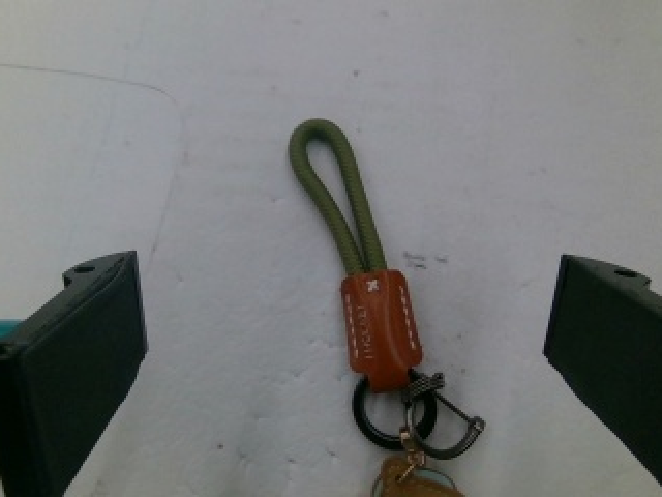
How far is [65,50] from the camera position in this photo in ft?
0.664

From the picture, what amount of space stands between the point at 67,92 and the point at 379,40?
143 millimetres

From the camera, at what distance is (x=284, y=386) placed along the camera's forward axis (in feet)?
0.522

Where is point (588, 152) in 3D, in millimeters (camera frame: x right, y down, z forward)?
(98, -37, 177)

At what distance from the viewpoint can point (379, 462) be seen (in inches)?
5.96

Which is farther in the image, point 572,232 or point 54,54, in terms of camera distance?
point 54,54

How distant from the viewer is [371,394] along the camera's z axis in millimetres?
156

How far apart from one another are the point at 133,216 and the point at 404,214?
0.357 ft

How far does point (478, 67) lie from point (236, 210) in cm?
11.6

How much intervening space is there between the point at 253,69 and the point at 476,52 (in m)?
0.095

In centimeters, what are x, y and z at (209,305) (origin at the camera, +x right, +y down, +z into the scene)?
(-4.6, 2.2, 16.8)

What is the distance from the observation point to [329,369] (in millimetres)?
160

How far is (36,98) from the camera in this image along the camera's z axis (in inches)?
7.73

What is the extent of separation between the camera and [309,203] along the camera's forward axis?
0.177m

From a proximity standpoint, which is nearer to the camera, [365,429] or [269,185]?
[365,429]

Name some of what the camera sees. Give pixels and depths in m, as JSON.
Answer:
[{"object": "keychain", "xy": [377, 334], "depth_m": 0.150}]

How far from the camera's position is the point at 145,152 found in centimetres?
18.6
